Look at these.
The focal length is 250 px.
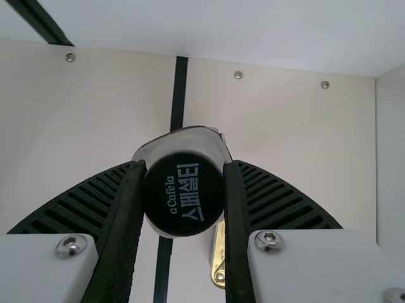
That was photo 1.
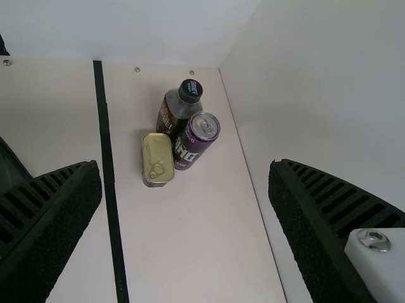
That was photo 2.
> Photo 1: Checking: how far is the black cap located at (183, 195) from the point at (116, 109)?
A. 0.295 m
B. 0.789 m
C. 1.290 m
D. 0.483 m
A. 0.295 m
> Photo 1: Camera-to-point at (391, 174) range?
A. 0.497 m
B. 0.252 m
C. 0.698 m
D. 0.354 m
D. 0.354 m
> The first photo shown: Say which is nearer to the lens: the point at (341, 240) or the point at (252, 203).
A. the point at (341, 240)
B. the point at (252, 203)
A. the point at (341, 240)
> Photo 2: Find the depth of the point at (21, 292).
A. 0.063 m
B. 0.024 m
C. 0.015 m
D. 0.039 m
A. 0.063 m
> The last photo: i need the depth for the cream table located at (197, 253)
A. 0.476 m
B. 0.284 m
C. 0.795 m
A. 0.476 m
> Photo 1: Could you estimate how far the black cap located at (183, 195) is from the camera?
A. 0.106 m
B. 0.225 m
A. 0.106 m
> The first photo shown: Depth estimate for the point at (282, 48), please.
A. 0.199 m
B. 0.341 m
B. 0.341 m
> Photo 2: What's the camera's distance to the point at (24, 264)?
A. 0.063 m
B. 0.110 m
A. 0.063 m
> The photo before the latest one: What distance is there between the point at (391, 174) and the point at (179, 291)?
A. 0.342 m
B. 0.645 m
A. 0.342 m
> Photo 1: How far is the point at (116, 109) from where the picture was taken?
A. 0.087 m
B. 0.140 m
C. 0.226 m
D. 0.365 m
D. 0.365 m
